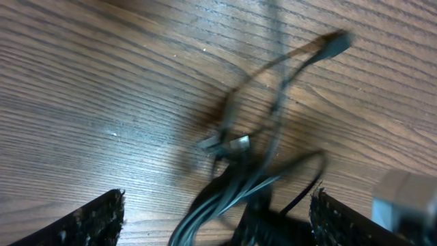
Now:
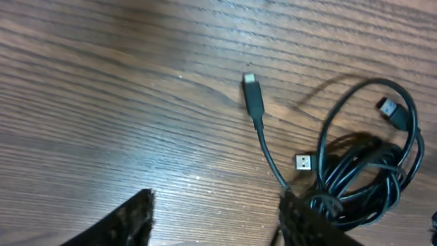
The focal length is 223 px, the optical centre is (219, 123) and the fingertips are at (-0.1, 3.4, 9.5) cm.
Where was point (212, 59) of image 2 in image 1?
[239, 33]
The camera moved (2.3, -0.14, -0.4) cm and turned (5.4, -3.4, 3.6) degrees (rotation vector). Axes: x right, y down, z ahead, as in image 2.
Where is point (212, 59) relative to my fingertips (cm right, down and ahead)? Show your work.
Match in image 1: (239, 33)
Lens distortion: small
Corrected for the turn = (239, 33) rotated by (-5.4, 3.4, -3.6) degrees = (247, 55)
Shift in x = 247 - 212 = 35 px
Pixels from centre = 247 - 219 = 28 px
Depth = (focal length × move right - pixels from centre × move ahead) / shift = (223 × 2.3 - 28 × (-0.4)) / 35 = (512.9 - (-11.2)) / 35 = 524.1 / 35 = 15.0 cm
Right of the camera = (x - centre x) × depth / focal length = (212 - 219) × 15.0 / 223 = -0.5 cm
Down from the camera = (y - centre y) × depth / focal length = (59 - 123) × 15.0 / 223 = -4.3 cm
Offset = (right, down, depth) - fingertips = (-0.5, -4.3, 15.0) - (-0.1, 3.4, 9.5) = (-0.4, -7.7, 5.5) cm
Would closing now pinch that exact spot? no
